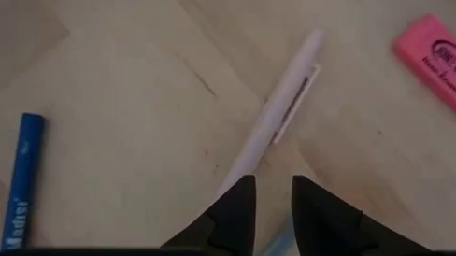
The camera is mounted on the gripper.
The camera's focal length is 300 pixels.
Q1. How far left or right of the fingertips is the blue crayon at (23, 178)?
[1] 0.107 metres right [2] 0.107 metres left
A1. [2] 0.107 metres left

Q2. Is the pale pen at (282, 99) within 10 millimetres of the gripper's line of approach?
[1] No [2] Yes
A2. [1] No

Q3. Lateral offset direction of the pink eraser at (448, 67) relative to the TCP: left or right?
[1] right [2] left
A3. [1] right

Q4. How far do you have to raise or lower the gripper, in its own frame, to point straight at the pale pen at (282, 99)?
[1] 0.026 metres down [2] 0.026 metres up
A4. [2] 0.026 metres up

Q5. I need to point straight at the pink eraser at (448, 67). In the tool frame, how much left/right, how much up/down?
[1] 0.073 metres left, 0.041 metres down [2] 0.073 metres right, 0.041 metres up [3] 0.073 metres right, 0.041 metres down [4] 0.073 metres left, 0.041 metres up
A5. [2] 0.073 metres right, 0.041 metres up

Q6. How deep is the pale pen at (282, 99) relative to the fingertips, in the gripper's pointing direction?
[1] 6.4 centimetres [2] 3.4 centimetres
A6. [2] 3.4 centimetres

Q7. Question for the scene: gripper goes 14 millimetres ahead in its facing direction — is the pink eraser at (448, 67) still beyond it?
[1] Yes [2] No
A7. [1] Yes

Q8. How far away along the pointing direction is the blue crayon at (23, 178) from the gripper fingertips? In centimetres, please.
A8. 1.7 centimetres

